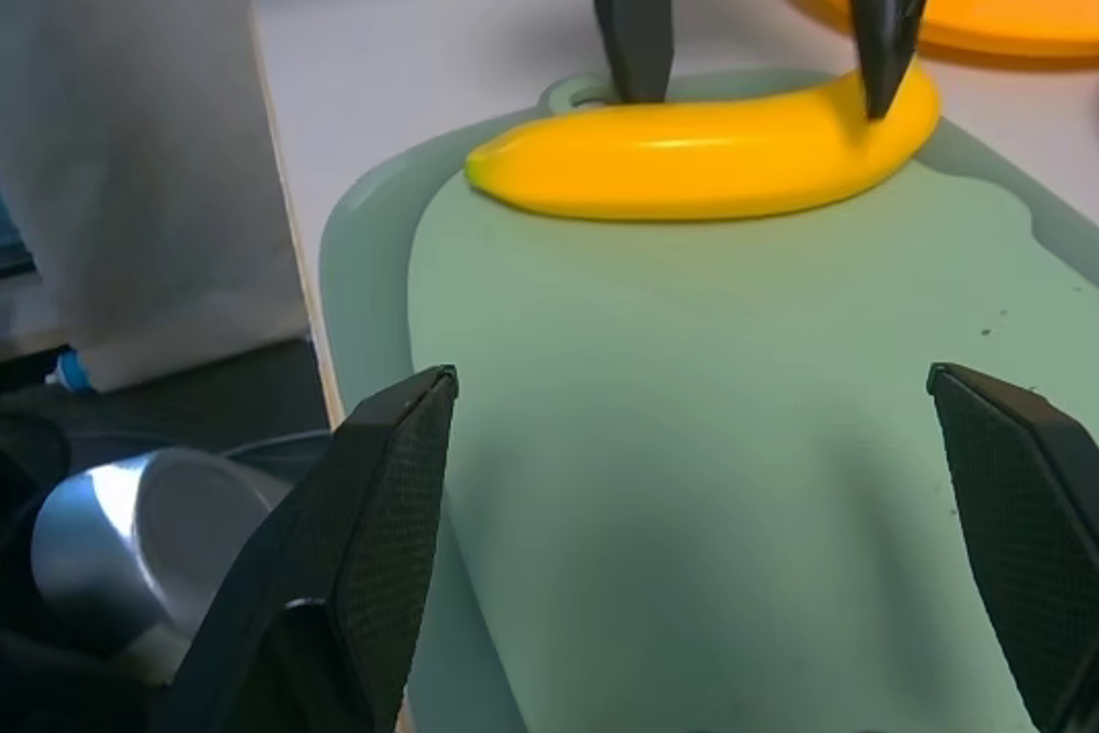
Prompt: Tell me how long the banana at pixel (791, 151) is, end to end. No need to be exact.
Response: 0.15 meters

Prompt: Determine whether the banana at pixel (791, 151) is wider than 0.05 meters. Write 1 for yes and 0 for no.
Response: 0

Prompt: Find the distance between the banana at pixel (791, 151) and the camera. No need to be exact.
Response: 0.24 meters

